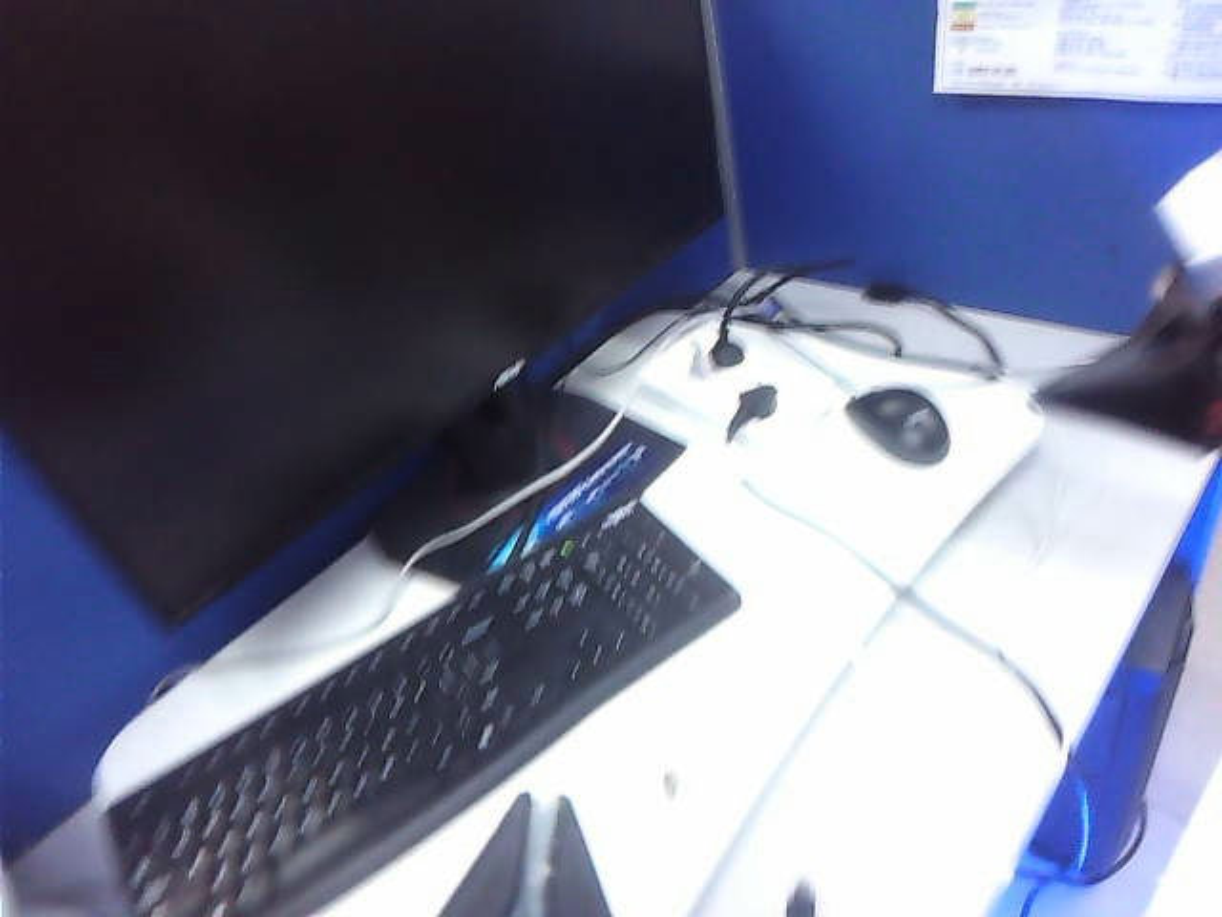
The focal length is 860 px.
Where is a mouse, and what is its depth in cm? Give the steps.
Position in the image: (898, 425)
Endpoints: (871, 391), (939, 459)
Span in pixels = √((939 − 871)² + (459 − 391)²) = 96 px
Real span ≈ 8.5 cm
Depth = focal length × real span ÷ span in pixels = 860 × 8.5 ÷ 96 = 76.1 cm
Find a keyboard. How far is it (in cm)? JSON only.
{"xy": [421, 705], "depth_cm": 60.6}
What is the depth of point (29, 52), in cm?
41.0
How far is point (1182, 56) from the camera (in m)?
0.711
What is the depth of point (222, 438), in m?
0.547
